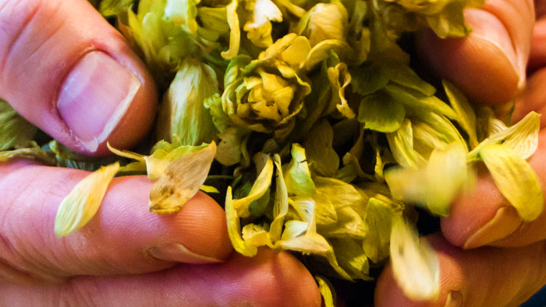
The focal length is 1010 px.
Operator: Tell me the width of the green hop cone near (x=267, y=88) in the real world. Use cm.
Robot: 1.9 centimeters.
Operator: How far into the scene is the green hop cone near (x=267, y=88), counting from the camera, in cm?
Robot: 17.2 centimeters.
